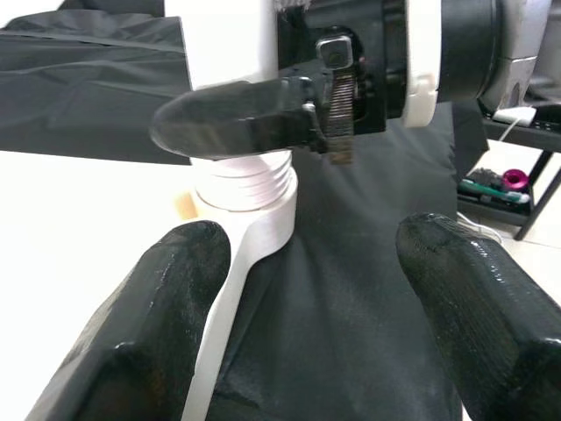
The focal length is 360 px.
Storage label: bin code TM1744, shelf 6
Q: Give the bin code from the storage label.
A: The bin code is TM1744.
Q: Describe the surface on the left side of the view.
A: A plain, bright white surface
Q: distance camera the surface at (x=243, y=184)
(in meters)
A: ~0.201 m.
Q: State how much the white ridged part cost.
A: The photo doesn't show what the white ridged part cost, so I can't tell.
Q: Estimate the camera's range to the surface at (x=258, y=396). (in meters)
A: ~0.172 m.
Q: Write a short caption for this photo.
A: Black-tipped robotic fingers surround a white ridged cylindrical part, with dark fabric behind it.
Q: Determine whether the surface at (x=377, y=109) is positioned farther from the camera than the surface at (x=374, y=361). Reply YES or NO.
A: NO.
